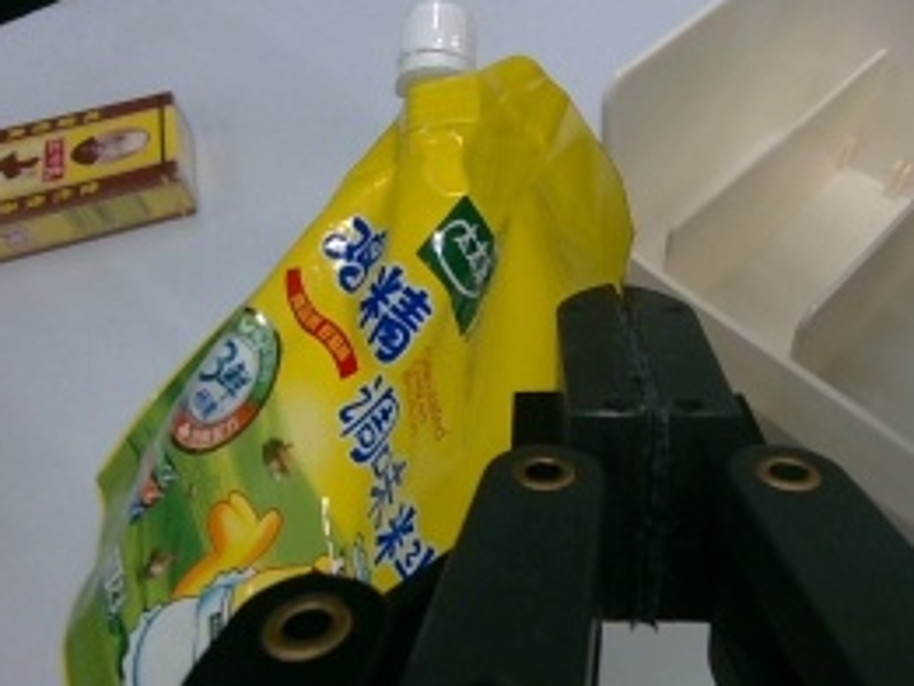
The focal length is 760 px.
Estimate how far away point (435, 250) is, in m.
0.172
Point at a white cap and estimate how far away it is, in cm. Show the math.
Pixel: (435, 47)
Endpoints: (400, 47), (474, 47)
Size in the image = 474 - 400 = 74 px
Physical size ≈ 1.9 cm
Depth = focal length · physical size / size in the image = 760 · 1.9 / 74 = 19.5 cm
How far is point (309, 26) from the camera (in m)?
0.412
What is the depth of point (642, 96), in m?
0.245
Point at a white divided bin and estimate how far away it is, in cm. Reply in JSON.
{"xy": [807, 120], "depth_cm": 25.8}
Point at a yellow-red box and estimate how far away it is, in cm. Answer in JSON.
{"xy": [26, 187], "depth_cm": 31.3}
